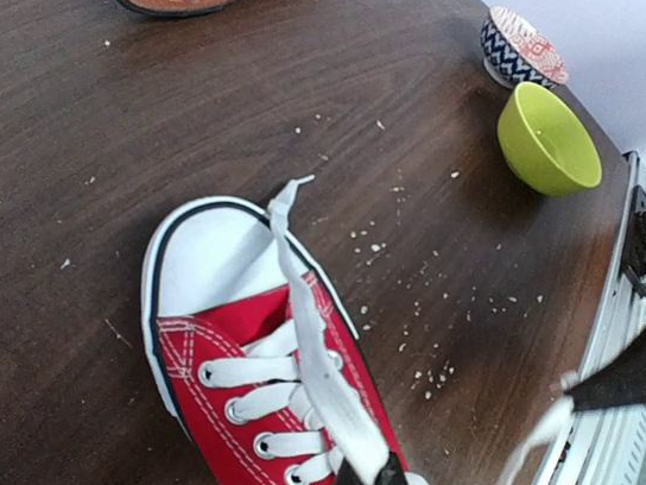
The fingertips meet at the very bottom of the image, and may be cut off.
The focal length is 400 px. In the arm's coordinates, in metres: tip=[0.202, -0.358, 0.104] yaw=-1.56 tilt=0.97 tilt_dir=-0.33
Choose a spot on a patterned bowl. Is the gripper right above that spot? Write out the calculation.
Patterned bowl: pixel (520, 55)
Going straight down, the gripper lands at: (316, 463)
Gap right in the image ≈ 0.173 m
Gap up in the image ≈ 0.335 m
Image right, in the arm's axes = (cos(yaw), sin(yaw)) = (cos(-1.56), sin(-1.56)) = (0.011, -1.000)
Image up, in the arm's axes = (-sin(yaw), cos(yaw)) = (1.000, 0.011)
Move = gap right * image right + gap up * image up = 0.173 * (0.011, -1.000) + 0.335 * (1.000, 0.011) = (0.337, -0.169) m
Goal = tip + move = (0.202, -0.358) + (0.337, -0.169) = (0.539, -0.527) m
Length of the move = sqrt(0.337^2 + (-0.169)^2) = 0.377 m
Lined up (within 0.02 m)? 0.377 >= 0.02, so no
